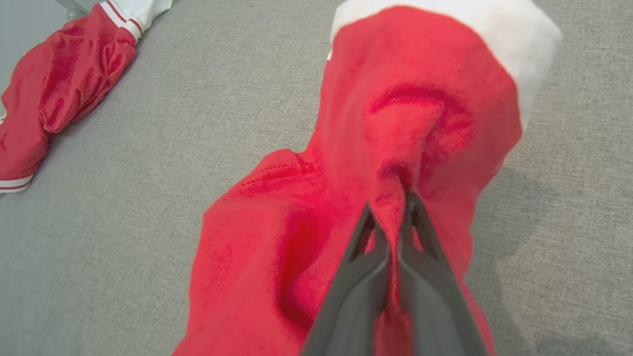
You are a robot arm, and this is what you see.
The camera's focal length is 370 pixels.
How long would a straight line from the surface at (596, 106) to the surface at (513, 235) be (inches)? 3.5 inches
From the camera, how far is the surface at (49, 117) (inches)? 16.4 inches
Measure the surface at (609, 102) to the surface at (601, 110), straight line. Give it in inches. 0.3 inches
